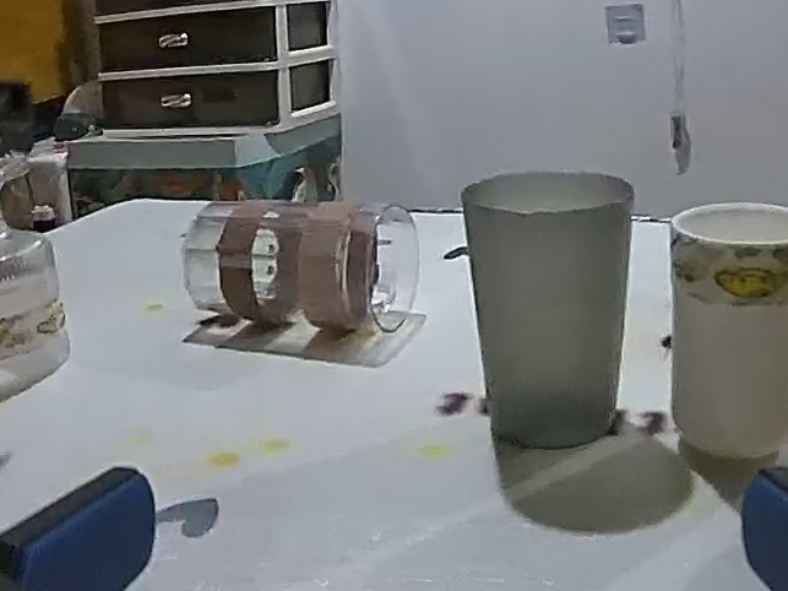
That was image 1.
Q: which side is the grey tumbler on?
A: right
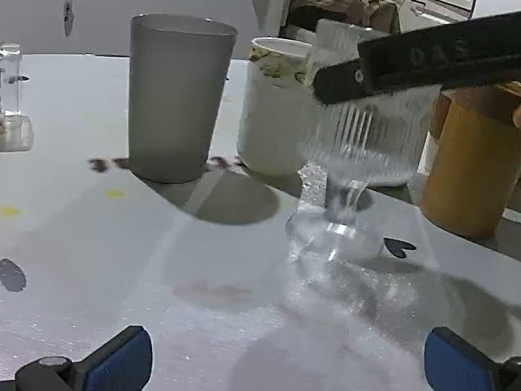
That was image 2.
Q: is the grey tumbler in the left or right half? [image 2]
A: left
